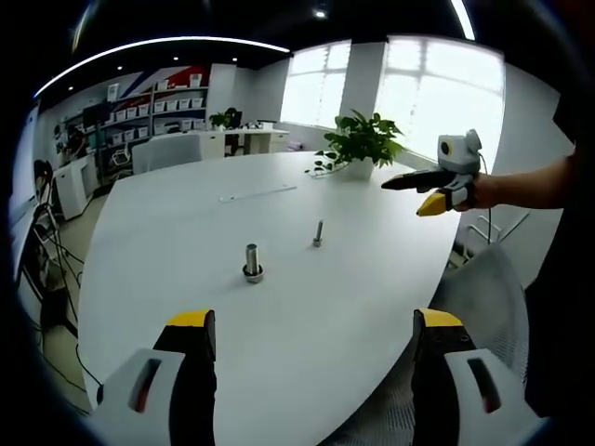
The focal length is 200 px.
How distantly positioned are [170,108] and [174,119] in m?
0.27

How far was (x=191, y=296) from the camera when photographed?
0.25 m

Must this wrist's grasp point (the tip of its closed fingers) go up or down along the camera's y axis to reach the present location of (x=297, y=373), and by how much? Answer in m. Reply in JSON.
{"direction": "down", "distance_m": 0.117}

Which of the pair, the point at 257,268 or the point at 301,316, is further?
the point at 257,268

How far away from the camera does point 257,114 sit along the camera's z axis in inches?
158.03

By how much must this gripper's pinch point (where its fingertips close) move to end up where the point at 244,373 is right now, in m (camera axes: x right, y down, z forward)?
(-0.078, 0.113, 0.061)

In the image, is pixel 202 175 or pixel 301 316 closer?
pixel 301 316

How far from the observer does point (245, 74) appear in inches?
139.90

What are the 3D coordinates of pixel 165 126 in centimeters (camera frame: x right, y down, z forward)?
(-278.8, -196.1, 268.7)

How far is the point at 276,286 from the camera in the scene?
31.0 centimetres

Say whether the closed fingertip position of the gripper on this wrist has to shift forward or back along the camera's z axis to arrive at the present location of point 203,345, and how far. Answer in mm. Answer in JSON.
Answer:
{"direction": "back", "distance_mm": 48}

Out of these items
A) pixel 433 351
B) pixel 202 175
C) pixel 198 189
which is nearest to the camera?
pixel 433 351

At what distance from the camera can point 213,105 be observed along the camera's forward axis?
10.705 feet

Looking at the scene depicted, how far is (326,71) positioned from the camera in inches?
105.15

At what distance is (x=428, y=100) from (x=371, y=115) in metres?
0.89

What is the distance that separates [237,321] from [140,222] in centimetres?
40.3

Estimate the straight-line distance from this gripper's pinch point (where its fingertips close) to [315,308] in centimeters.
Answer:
17.9

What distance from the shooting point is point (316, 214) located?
22.21 inches

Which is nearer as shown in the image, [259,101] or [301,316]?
[301,316]

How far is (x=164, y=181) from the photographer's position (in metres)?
0.64

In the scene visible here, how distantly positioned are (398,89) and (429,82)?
494mm

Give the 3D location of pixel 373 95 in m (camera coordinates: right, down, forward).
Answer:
(0.949, -1.938, 2.289)

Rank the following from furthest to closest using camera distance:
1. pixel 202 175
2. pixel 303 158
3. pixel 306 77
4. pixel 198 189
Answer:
pixel 306 77, pixel 303 158, pixel 202 175, pixel 198 189

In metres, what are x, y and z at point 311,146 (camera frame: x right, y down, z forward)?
(0.064, -1.468, 3.338)

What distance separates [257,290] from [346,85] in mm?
3329

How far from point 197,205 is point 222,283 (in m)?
0.32

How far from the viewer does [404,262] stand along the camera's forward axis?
416 millimetres
